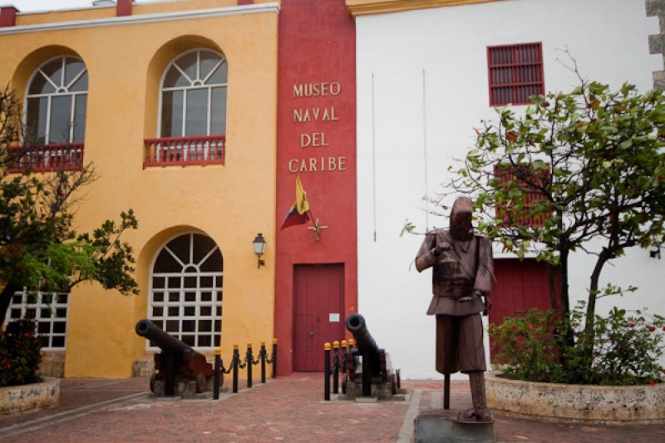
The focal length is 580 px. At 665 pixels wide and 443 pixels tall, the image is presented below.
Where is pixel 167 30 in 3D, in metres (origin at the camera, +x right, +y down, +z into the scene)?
(-3.93, -4.55, 13.87)

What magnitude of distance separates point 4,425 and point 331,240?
23.4 ft

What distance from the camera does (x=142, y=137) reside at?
13.6 meters

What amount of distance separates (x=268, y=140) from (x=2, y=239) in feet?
20.4

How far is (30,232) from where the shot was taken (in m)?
8.16

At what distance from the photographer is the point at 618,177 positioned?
716 centimetres

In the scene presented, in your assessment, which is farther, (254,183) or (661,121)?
(254,183)

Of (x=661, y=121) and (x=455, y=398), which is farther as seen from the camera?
(x=455, y=398)

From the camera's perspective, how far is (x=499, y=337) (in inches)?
316

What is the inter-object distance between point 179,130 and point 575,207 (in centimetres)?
977

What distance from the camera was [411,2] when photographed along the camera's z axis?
42.8 feet

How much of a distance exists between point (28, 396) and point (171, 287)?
5409 millimetres

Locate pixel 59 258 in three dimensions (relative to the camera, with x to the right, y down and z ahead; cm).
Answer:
(-390, 52, 833)

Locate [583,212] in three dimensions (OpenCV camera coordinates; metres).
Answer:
(3.24, -0.12, 7.52)

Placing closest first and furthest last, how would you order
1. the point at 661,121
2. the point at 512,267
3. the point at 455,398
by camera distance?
1. the point at 661,121
2. the point at 455,398
3. the point at 512,267

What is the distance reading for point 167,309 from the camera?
1349 cm

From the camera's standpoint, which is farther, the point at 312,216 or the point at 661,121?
the point at 312,216

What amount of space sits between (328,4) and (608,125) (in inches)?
333

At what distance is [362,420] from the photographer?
7.41 m

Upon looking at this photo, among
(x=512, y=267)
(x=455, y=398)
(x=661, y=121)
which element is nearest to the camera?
(x=661, y=121)

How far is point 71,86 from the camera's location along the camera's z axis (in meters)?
14.8

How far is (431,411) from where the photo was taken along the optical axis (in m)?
5.98

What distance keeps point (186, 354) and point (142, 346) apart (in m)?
4.10
